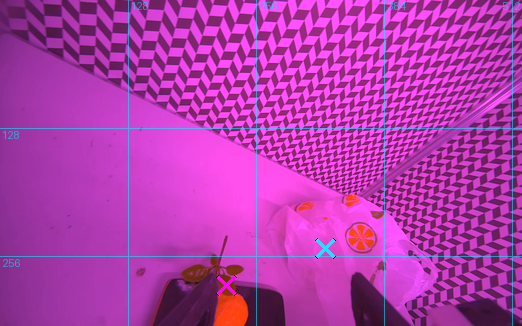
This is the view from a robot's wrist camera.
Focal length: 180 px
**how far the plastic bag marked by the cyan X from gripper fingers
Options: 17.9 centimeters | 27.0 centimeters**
27.0 centimeters

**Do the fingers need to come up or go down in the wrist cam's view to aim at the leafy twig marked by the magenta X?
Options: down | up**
down

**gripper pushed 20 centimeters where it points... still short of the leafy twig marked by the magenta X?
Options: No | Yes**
No

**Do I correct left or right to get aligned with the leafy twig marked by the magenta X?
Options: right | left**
left

